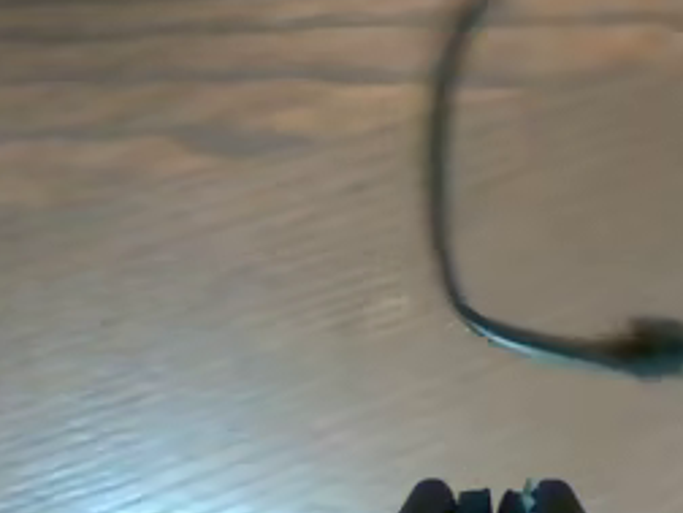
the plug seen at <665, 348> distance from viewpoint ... 300 mm
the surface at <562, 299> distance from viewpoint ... 288 mm
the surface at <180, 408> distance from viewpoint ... 254 mm
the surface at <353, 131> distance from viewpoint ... 269 mm
